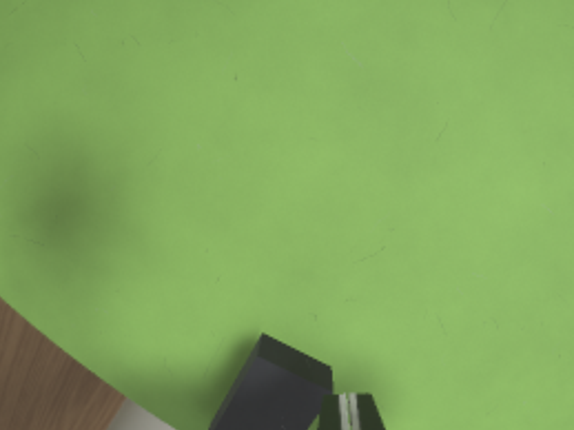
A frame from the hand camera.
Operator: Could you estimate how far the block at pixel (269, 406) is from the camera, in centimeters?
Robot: Somewhere near 15.5 centimeters.
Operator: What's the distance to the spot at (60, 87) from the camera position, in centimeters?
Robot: That's 15.9 centimeters.
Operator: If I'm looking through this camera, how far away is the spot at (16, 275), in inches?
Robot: Its depth is about 6.8 inches.
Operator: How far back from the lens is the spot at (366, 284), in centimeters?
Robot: Its depth is about 16.6 centimeters.
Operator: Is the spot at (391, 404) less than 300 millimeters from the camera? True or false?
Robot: true
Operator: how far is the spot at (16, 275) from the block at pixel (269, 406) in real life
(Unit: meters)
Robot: 0.135 meters or so.
